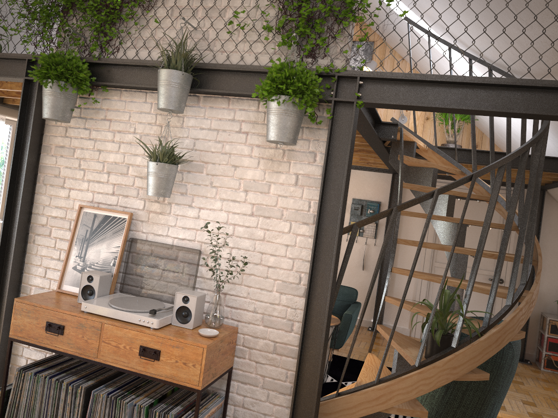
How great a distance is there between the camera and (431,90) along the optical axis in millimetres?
2620

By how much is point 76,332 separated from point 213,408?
882 millimetres

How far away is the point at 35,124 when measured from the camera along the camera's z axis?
3367 millimetres

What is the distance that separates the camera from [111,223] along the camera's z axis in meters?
3.16

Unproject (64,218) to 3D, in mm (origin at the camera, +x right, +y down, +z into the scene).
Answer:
(-1482, 208, 3336)

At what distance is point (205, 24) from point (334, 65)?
3.04 ft

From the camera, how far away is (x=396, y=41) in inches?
269

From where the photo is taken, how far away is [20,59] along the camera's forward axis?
3446mm

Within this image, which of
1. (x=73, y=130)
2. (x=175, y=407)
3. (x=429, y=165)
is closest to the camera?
(x=175, y=407)

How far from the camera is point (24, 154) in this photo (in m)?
3.42

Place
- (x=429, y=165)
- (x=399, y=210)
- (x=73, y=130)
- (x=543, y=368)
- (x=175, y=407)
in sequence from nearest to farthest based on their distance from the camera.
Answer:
(x=175, y=407) → (x=399, y=210) → (x=73, y=130) → (x=429, y=165) → (x=543, y=368)

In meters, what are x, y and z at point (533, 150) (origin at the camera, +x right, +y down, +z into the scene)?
(1.97, -0.30, 3.74)

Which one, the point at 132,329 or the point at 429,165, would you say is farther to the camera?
the point at 429,165

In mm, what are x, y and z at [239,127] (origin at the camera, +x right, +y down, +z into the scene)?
(-244, -377, 2986)

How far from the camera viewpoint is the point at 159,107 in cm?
288

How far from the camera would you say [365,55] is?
750 cm

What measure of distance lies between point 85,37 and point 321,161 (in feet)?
6.21

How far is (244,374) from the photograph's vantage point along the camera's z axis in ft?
9.46

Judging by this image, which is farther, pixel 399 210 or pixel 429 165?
pixel 429 165

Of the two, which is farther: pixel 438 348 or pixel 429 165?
pixel 429 165

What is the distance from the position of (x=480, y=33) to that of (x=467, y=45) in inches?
20.2

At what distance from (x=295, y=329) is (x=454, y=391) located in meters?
1.81

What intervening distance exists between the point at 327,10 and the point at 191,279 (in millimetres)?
1796
